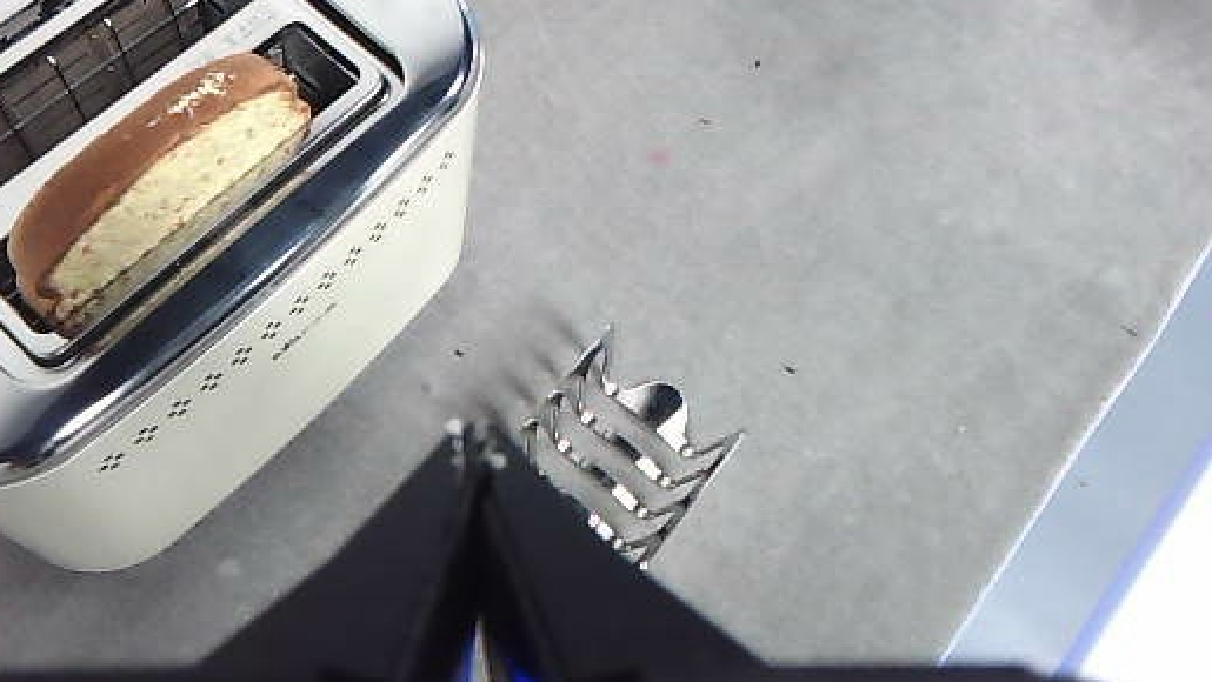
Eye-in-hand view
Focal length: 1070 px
- If you cut the picture in two and binned the half with the toaster, which half, right or left, did you bin?
(a) right
(b) left
- b
- Would lifting the toaster straight up in the picture leave it on the left side of the image?
(a) yes
(b) no
- a
